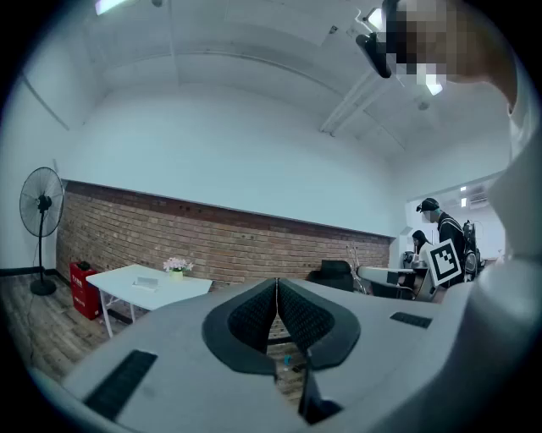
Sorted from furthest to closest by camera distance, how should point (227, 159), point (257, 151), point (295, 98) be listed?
point (295, 98) > point (257, 151) > point (227, 159)

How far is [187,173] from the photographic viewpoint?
0.996m

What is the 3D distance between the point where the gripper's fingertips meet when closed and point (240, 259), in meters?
1.143

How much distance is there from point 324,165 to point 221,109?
1.425m

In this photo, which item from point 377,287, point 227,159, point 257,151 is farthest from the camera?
point 257,151

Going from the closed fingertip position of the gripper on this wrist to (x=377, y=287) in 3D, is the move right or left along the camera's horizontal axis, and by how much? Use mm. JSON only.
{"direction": "right", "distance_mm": 204}

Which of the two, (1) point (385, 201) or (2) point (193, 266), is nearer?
(2) point (193, 266)

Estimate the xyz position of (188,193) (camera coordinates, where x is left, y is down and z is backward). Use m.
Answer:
(0.727, -0.192, -0.978)

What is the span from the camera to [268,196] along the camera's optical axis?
3.921ft

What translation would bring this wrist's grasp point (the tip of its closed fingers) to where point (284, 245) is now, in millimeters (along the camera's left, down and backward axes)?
(-118, 261, -1187)

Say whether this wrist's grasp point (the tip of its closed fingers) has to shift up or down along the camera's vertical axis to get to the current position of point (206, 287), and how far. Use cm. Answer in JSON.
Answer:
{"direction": "down", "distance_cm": 52.0}

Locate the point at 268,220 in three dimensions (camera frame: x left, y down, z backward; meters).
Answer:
(0.048, 0.050, -1.290)

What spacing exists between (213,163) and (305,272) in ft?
4.776

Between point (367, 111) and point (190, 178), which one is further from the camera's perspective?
point (367, 111)

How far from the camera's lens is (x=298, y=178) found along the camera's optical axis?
1.326 m

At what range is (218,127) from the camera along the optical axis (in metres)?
1.146

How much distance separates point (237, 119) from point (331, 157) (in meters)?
1.268

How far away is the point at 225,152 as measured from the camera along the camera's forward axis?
44.53 inches

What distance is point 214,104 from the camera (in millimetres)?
1168

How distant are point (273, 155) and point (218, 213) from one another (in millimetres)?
823

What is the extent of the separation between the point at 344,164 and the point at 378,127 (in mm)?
1010

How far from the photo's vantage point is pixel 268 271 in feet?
3.951

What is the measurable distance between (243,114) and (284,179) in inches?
37.21

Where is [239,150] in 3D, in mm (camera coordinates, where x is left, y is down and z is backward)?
(335, -647, -1176)

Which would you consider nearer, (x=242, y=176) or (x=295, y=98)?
(x=242, y=176)

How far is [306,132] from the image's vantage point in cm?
149.0

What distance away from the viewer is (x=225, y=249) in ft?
3.686
